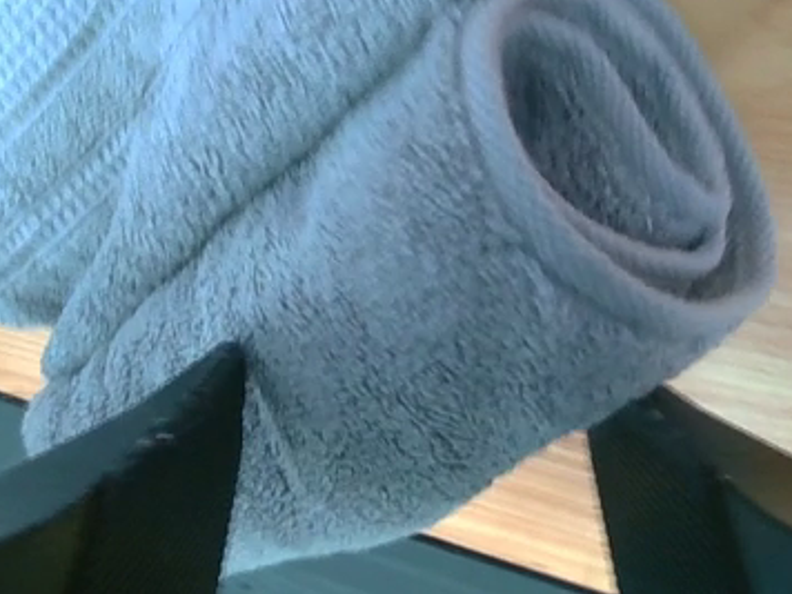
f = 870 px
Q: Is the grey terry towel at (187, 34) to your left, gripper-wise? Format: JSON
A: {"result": true}
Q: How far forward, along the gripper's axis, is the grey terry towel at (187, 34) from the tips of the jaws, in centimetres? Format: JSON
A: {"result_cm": 4.0}
